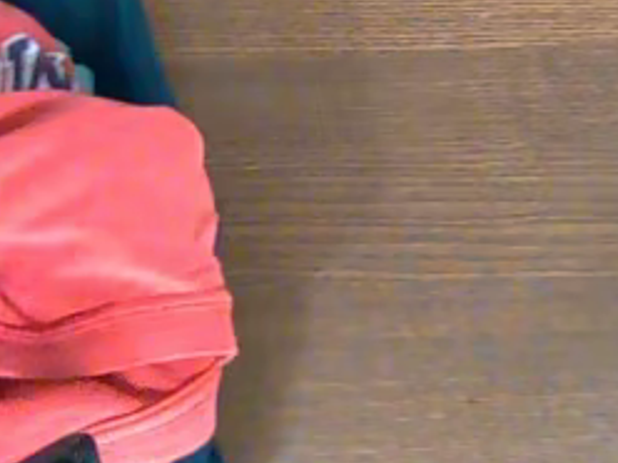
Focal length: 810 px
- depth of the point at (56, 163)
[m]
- Close to 0.281 m.
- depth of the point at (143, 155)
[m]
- Close to 0.298 m.
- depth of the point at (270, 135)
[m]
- Close to 0.374 m.
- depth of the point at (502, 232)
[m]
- Close to 0.354 m.
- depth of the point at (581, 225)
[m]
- Close to 0.347 m.
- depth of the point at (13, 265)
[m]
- Close to 0.285 m.
